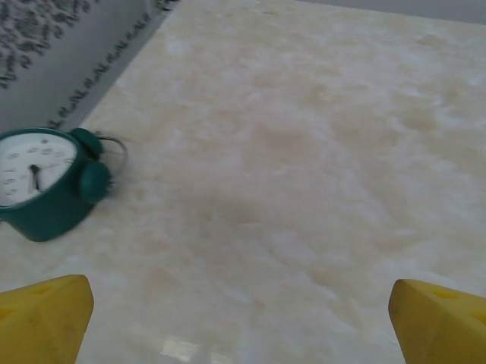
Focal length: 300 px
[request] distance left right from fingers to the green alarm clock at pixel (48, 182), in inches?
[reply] 6.0 in left
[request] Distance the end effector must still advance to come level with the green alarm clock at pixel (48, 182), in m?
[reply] about 0.142 m
